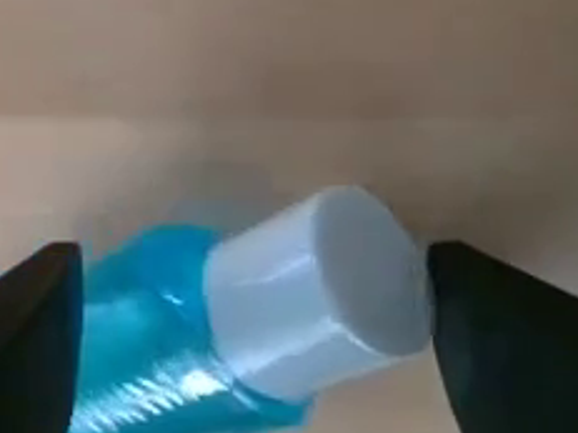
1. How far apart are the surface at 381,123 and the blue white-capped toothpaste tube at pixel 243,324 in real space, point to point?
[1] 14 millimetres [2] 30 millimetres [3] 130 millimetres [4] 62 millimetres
[2]
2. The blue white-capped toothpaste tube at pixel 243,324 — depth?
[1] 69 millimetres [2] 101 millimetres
[2]
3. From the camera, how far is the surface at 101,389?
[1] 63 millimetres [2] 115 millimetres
[2]
